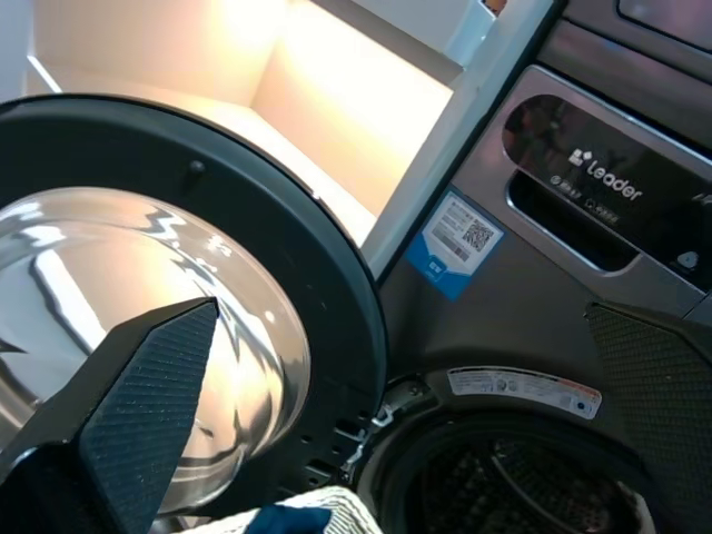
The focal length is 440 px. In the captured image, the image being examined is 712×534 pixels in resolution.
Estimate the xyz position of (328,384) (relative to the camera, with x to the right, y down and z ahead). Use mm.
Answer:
(-22, 96, 376)

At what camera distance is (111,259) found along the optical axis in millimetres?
314

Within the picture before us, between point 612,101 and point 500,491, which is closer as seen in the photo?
point 612,101

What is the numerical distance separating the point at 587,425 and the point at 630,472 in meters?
0.043

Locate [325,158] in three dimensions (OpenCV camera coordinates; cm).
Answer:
(-6.3, -25.4, 96.4)

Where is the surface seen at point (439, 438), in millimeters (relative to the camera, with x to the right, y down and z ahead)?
(82, 158, 413)

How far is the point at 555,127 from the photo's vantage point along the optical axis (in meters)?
0.306

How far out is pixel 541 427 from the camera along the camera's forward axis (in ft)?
1.172

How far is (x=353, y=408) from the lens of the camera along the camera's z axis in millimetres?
391

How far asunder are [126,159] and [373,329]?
8.51 inches

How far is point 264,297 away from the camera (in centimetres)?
33.1

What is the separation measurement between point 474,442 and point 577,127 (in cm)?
28.0

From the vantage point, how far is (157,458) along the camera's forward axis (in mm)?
84

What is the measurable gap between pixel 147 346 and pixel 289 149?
1.019m

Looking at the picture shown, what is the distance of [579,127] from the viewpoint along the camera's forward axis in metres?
0.298

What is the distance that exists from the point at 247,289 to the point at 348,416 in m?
0.156

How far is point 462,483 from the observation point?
1.404 ft

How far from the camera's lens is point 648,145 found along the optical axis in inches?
10.86

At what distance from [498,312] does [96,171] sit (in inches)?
12.34
